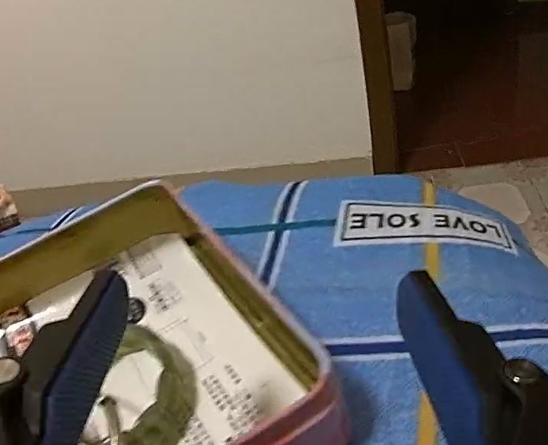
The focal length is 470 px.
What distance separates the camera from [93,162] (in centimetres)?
141.1

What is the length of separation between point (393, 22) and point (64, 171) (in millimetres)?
1344

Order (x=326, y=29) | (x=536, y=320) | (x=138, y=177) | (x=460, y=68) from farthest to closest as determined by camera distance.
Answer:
(x=460, y=68)
(x=138, y=177)
(x=326, y=29)
(x=536, y=320)

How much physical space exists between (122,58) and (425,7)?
1.96 meters

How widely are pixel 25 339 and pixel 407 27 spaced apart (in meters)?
1.78

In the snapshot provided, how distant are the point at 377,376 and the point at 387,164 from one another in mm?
1217

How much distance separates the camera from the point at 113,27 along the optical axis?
3.703 feet

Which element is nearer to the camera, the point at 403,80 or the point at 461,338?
the point at 461,338

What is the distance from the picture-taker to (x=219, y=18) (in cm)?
110.2

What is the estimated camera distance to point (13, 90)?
49.99 inches

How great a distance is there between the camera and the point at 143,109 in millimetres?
1278

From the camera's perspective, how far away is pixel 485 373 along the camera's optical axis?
79mm

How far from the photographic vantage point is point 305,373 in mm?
164

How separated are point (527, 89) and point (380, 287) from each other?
6.155 ft

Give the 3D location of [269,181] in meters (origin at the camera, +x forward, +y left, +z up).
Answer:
(1.383, 0.012, 0.122)

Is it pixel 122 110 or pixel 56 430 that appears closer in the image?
pixel 56 430

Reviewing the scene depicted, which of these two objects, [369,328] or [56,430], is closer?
[56,430]

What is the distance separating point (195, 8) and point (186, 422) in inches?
44.09

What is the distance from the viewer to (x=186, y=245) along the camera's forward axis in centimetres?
25.1

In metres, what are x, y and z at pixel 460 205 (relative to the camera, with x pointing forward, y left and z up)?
(0.248, -0.104, 0.007)

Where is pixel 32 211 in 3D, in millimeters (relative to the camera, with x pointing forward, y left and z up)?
(1562, 888, 18)

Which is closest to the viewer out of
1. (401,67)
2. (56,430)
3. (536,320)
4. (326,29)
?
(56,430)

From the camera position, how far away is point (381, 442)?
150 millimetres
